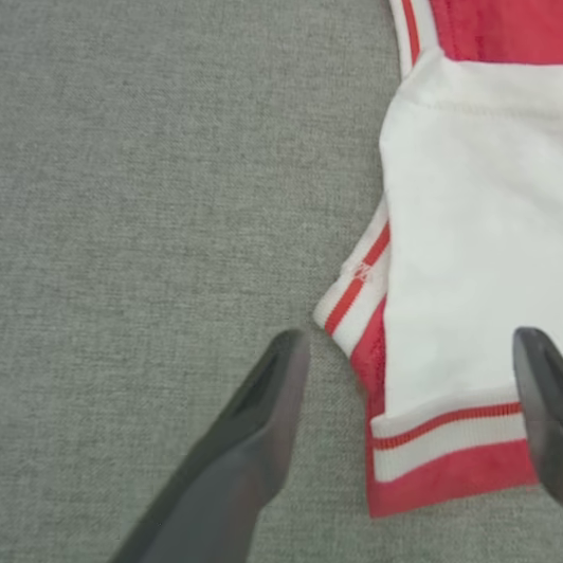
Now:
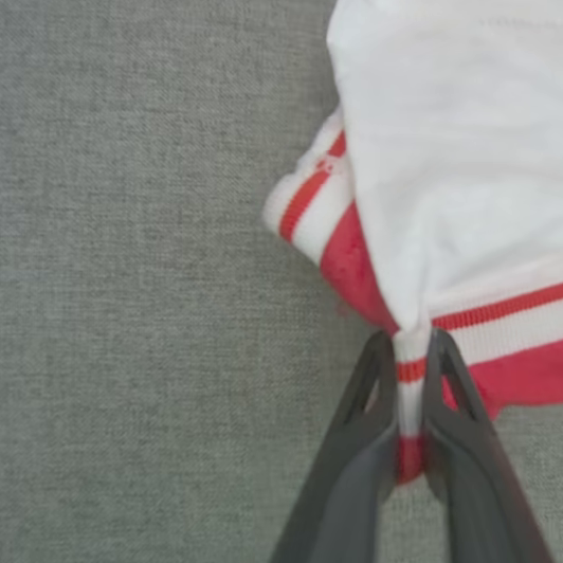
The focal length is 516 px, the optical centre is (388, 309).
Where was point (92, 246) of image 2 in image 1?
[184, 424]
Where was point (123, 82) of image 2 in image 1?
[222, 266]
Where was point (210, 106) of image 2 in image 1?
[300, 288]
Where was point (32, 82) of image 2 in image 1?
[141, 265]
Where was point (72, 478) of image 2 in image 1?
out of view
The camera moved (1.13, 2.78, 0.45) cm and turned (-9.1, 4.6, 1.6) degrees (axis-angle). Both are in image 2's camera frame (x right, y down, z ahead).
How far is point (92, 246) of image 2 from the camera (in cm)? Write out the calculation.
Match in image 1: (184, 424)
Lens distortion: small
Corrected for the turn = (184, 424) rotated by (9.1, -4.6, -1.6) degrees = (142, 349)
Shift in y = 349 - 246 = 103 px
Pixels from centre = 349 - 309 = 40 px
Depth = (focal length × move down - pixels from centre × move ahead) / shift = (516 × 2.78 - 40 × 0.45) / 103 = (1434.48 - 18) / 103 = 1416.48 / 103 = 13.8 cm
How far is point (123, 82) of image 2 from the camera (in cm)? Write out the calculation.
Match in image 1: (222, 266)
Lens distortion: small
Corrected for the turn = (222, 266) rotated by (9.1, -4.6, -1.6) degrees = (167, 185)
Shift in y = 185 - 82 = 103 px
Pixels from centre = 185 - 309 = -124 px
Depth = (focal length × move down - pixels from centre × move ahead) / shift = (516 × 2.78 - (-124) × 0.45) / 103 = (1434.48 - (-55.8)) / 103 = 1490.28 / 103 = 14.5 cm
